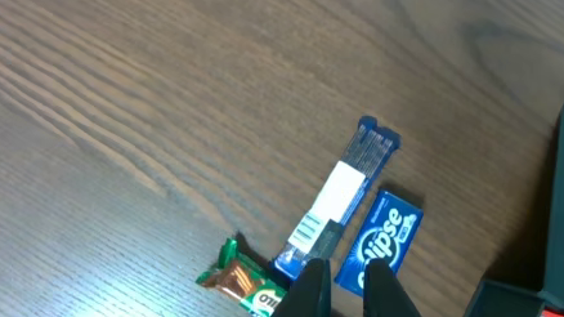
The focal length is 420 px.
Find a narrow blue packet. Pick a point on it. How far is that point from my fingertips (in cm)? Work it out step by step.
Where the fingertips would meet: pixel (340, 280), depth ≈ 9.5 cm
Narrow blue packet: pixel (394, 217), depth ≈ 31.6 cm
Forward = object depth − fingertip depth = 31.6 − 9.5 = 22.1 cm
Right of the fingertips ≈ 3.8 cm
Down from the fingertips ≈ 3.0 cm
Straight-line distance = √(forward² + right² + down²) = √(22.1² + 3.8² + 3.0²) = 22.6 cm
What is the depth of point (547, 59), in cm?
38.8
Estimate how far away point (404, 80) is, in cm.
36.4
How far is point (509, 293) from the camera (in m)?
0.294
